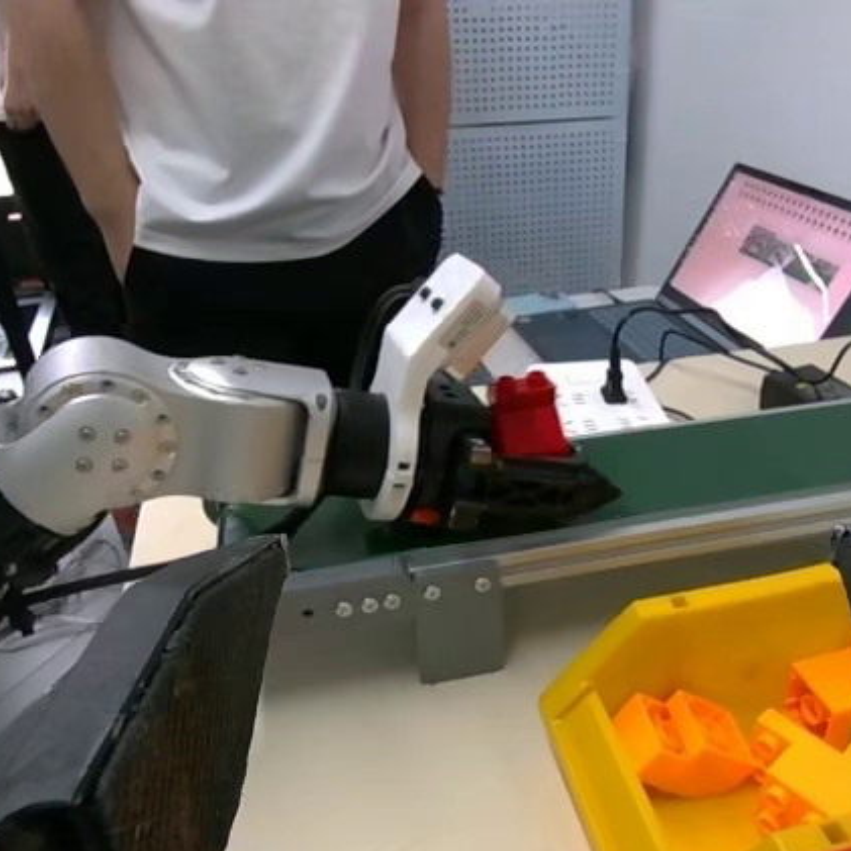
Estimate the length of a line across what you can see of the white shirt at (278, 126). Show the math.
True span ≈ 29.3 cm
Endpoints: (126, 134), (401, 120)
Apparent span = √((401 - 126)² + (134 - 120)²) = 275 px
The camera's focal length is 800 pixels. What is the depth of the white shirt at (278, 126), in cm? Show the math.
Distance from the camera = focal length × true span / apparent span = 800 × 29.3 / 275 = 85.2 cm
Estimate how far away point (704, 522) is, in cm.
37.7
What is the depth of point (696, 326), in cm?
112.9
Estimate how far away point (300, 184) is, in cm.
85.8
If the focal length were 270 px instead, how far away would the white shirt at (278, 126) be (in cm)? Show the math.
Distance from the camera = focal length × true span / apparent span = 270 × 29.3 / 275 = 28.8 cm
